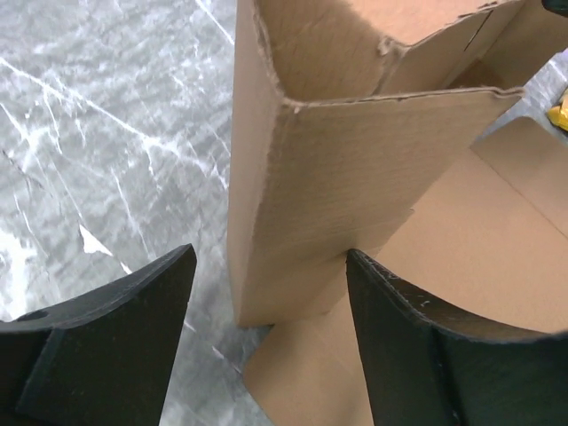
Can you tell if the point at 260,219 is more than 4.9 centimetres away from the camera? Yes.
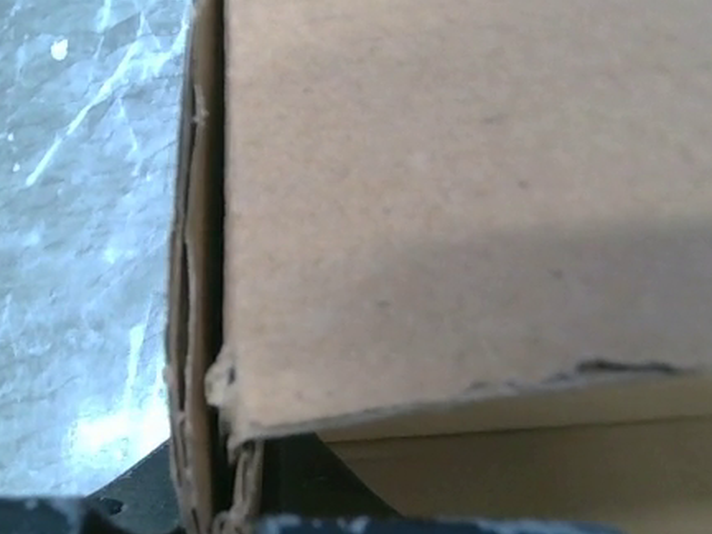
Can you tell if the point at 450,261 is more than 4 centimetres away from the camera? Yes.
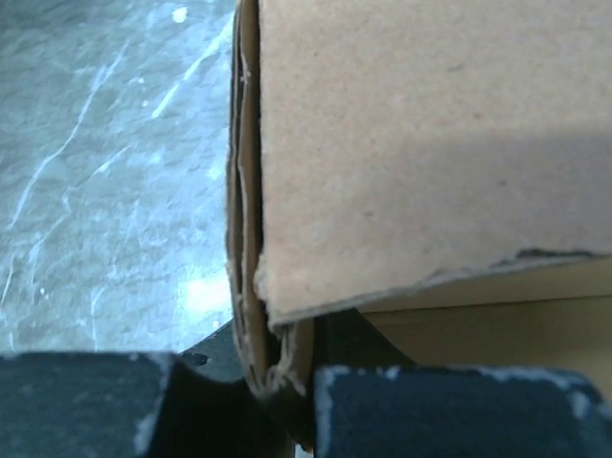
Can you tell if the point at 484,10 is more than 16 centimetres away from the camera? No.
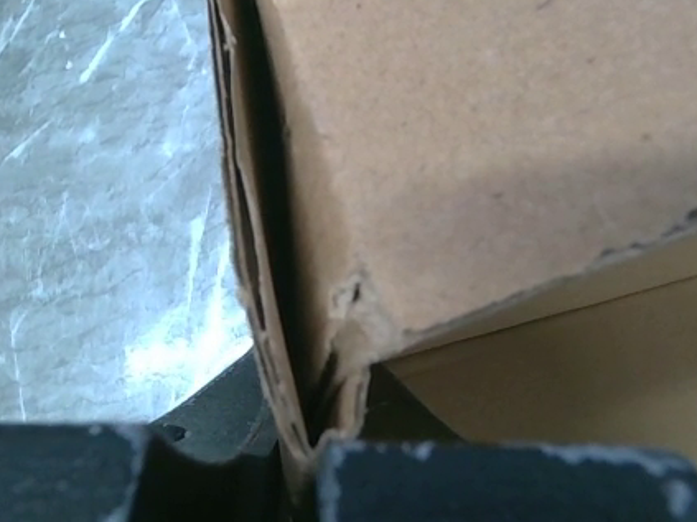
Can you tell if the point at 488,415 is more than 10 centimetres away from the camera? Yes.
